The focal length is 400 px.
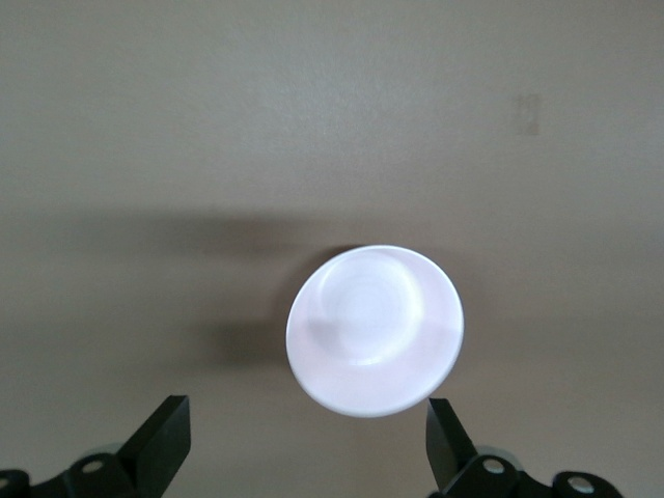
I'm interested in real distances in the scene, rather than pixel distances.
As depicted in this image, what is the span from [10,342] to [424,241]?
0.309 meters

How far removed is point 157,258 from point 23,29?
0.159 metres

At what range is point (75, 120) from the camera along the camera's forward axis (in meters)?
0.257

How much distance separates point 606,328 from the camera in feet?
1.130

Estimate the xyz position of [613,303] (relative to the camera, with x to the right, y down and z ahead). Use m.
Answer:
(0.238, 0.043, 0.340)

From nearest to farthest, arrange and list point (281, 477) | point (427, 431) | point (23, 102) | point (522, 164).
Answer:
1. point (427, 431)
2. point (23, 102)
3. point (522, 164)
4. point (281, 477)

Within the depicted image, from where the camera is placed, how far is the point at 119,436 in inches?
12.25

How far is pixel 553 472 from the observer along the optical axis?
37.3 cm

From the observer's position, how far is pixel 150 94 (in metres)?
0.260

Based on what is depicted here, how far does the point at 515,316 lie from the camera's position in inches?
13.01

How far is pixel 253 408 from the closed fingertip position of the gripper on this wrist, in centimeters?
17.6

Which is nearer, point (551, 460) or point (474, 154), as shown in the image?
point (474, 154)

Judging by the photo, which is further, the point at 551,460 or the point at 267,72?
the point at 551,460

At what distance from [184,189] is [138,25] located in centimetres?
10.4

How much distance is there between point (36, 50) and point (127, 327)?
188 mm

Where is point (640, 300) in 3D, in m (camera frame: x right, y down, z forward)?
(0.263, 0.040, 0.343)

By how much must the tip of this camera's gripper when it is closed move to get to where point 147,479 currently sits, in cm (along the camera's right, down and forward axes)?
(-4.5, 0.4, -4.7)

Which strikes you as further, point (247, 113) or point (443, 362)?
point (443, 362)

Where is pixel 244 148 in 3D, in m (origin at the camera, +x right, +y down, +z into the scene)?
(-0.062, -0.072, 0.275)

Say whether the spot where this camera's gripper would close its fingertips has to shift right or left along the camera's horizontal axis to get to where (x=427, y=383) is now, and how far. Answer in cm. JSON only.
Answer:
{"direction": "right", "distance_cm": 7.8}

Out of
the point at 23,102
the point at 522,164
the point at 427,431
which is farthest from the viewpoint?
the point at 522,164

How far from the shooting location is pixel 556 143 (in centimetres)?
30.1

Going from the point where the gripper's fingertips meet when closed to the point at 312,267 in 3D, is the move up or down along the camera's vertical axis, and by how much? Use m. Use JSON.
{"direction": "up", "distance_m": 0.052}

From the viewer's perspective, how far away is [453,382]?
13.29 inches

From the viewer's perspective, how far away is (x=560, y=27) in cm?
28.2

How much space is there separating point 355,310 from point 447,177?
12.1 centimetres

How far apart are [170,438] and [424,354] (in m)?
0.210
